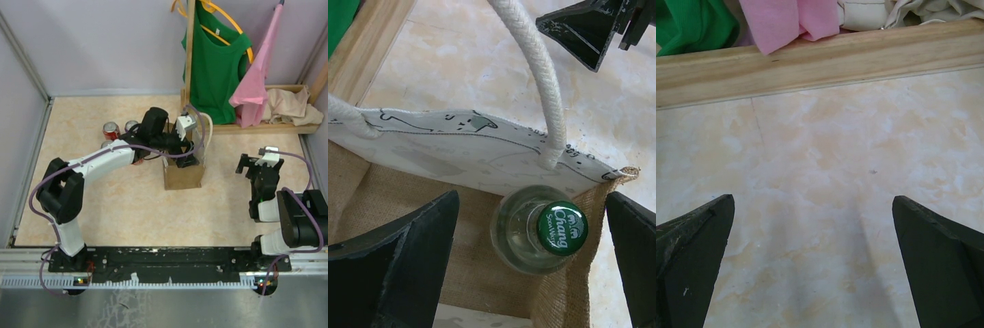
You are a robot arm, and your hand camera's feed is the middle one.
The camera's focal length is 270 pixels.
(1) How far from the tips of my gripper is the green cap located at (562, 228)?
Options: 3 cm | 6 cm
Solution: 3 cm
